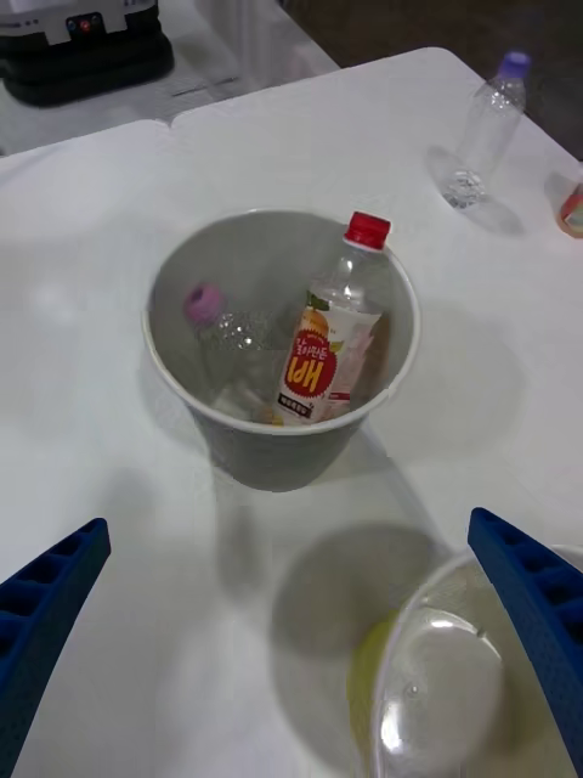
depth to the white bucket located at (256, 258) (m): 0.43
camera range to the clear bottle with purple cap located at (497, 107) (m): 0.61
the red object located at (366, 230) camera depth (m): 0.36
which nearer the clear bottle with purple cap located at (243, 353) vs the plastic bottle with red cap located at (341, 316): plastic bottle with red cap
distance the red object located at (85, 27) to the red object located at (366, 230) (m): 2.18
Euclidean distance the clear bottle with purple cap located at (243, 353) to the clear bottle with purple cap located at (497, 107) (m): 0.48
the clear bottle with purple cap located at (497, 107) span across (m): 0.06
